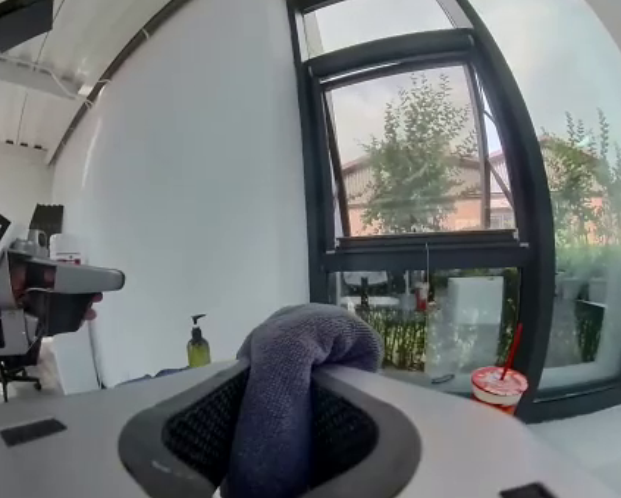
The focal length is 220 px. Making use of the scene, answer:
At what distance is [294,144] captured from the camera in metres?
0.734

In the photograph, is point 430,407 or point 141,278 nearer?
point 430,407

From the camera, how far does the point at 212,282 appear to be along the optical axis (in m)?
0.675

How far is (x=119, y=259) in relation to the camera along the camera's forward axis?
0.924 meters

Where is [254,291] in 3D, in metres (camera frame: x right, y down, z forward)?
(-0.158, 0.123, 0.615)

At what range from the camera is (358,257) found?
78.0 centimetres

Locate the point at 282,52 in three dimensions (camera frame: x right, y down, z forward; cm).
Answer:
(-8.0, -77.6, 70.6)

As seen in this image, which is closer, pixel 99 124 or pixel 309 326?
pixel 309 326

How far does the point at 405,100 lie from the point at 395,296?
77.9 centimetres

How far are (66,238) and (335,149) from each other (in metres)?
1.911

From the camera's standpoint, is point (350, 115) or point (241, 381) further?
point (350, 115)

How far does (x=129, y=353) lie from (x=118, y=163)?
1.122 meters

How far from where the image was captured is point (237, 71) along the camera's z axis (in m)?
0.669

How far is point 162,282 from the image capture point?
0.776m

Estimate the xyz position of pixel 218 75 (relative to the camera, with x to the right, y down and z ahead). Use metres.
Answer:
(-0.341, -0.698, 0.702)

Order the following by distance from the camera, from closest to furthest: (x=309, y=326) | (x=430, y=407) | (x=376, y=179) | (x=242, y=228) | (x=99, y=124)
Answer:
(x=430, y=407), (x=309, y=326), (x=242, y=228), (x=376, y=179), (x=99, y=124)

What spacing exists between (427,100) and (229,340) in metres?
1.145

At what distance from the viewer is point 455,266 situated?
66.7 cm

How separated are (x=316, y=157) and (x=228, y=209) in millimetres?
393

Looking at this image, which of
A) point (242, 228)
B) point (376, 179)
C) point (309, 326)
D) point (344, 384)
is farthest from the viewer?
point (376, 179)

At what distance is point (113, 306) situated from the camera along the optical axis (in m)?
0.967

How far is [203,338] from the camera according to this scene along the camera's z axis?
51.3 cm

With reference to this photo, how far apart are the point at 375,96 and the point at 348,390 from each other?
1.053 m
